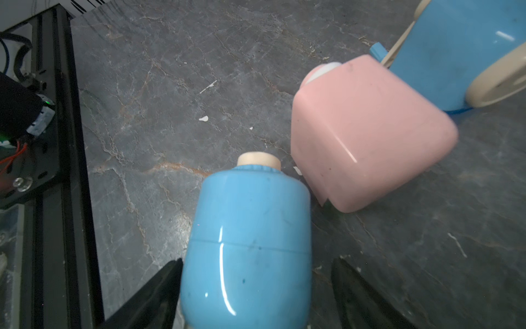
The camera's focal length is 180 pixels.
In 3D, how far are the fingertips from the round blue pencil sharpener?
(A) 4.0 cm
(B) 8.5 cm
A
